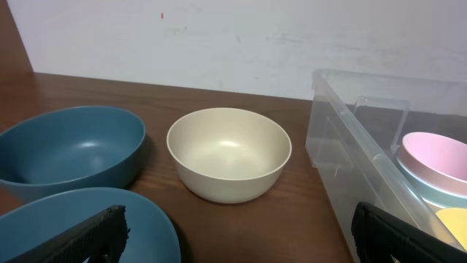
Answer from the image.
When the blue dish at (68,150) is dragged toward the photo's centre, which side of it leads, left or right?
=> Right.
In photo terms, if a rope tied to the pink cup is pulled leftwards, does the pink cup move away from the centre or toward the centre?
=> Toward the centre.
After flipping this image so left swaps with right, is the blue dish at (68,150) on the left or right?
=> Right.
